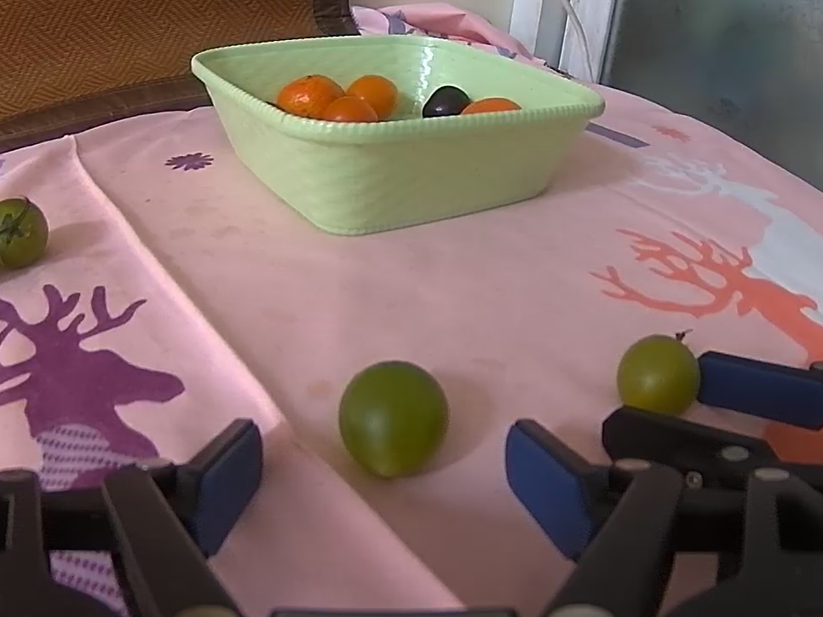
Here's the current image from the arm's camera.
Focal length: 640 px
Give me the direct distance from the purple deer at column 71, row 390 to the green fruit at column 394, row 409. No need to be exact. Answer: Close to 0.10 m.
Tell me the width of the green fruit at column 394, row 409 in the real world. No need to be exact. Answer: Probably around 0.03 m.
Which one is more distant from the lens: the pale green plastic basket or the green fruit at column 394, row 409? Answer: It would be the pale green plastic basket.
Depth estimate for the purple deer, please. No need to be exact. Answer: Somewhere near 0.17 m.
